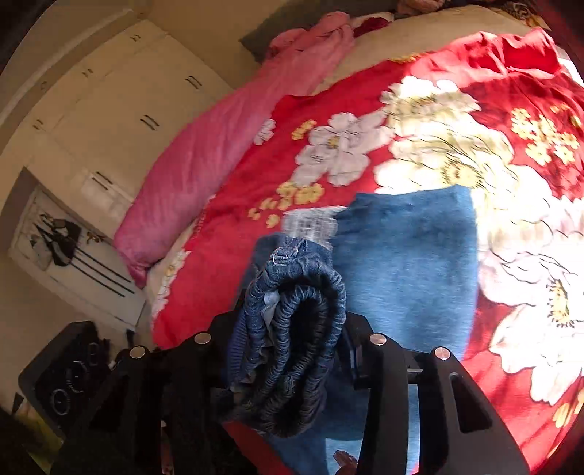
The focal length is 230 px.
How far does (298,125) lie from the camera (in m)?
0.436

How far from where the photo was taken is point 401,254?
140 millimetres

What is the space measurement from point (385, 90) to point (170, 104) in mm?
2535

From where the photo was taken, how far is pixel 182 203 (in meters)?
0.581

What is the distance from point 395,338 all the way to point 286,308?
0.080 meters

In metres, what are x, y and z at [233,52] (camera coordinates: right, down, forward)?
(-0.646, -2.167, 1.845)

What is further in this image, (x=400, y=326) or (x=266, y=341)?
(x=400, y=326)

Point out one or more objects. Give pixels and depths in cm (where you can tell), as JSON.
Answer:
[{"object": "pink rolled duvet", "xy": [204, 161], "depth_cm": 57.5}, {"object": "bunched elastic waistband", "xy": [292, 329]}, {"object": "folded legs", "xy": [405, 256], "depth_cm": 13.8}]

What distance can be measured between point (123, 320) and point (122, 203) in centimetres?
155.4

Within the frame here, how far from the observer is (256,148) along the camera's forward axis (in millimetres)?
582

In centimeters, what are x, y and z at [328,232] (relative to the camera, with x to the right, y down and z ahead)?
(3.1, -0.6, 18.0)

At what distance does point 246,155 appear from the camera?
0.596 metres

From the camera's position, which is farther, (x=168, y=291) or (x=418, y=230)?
(x=168, y=291)

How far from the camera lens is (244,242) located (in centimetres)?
33.9

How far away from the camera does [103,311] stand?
1.983m

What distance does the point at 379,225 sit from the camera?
0.517 feet

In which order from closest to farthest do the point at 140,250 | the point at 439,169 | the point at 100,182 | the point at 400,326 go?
the point at 400,326
the point at 439,169
the point at 140,250
the point at 100,182

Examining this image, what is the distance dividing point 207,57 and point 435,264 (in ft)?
10.435
